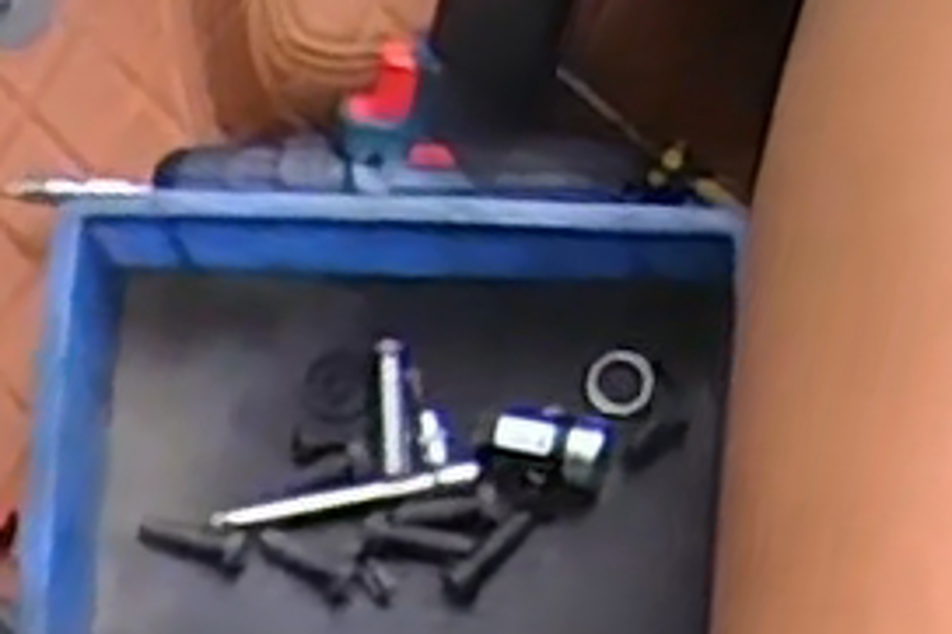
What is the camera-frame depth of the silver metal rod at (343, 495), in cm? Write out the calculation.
Edges: (211, 526), (480, 476)
True size across the view ≈ 10.2 cm
Size in the image = sqrt((480 - 211)^2 + (526 - 476)^2) = 274 px
Focal length ≈ 2070 px
Depth = focal length * true size / size in the image = 2070 * 10.2 / 274 = 77.1 cm
